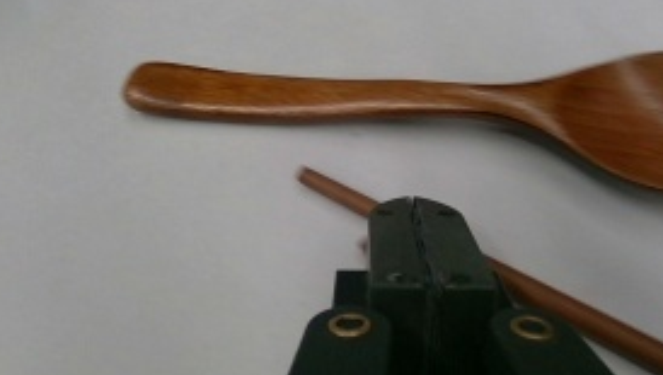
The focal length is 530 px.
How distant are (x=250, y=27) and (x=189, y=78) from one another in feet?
0.096

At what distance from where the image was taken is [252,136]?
14.8 cm

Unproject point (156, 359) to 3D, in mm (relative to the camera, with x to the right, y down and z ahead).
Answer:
(-40, 40, 122)

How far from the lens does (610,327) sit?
108 millimetres

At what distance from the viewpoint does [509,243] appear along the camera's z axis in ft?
0.400

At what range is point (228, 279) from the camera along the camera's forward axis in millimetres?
129

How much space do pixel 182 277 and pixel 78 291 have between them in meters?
0.027

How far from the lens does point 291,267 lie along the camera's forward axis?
0.127 metres

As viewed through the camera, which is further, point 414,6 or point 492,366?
point 414,6

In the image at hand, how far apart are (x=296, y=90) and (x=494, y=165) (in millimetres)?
56

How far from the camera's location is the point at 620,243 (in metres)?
0.118

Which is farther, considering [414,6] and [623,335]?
[414,6]

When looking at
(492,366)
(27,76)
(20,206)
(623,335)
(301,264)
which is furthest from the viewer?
(27,76)

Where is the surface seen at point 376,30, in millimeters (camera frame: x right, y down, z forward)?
(14, -47, 160)

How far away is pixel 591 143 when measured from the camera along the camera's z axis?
4.70 inches

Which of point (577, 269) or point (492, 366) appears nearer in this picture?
point (492, 366)

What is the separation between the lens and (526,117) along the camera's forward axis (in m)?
0.126

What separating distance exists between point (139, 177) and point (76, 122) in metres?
0.031

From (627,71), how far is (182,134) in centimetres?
11.9

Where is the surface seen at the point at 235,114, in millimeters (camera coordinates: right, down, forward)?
(-26, -20, 147)

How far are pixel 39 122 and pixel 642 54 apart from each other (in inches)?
6.71

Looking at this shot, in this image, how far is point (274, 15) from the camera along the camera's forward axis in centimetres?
16.9

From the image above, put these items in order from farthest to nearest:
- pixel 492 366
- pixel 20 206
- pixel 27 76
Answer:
pixel 27 76 → pixel 20 206 → pixel 492 366
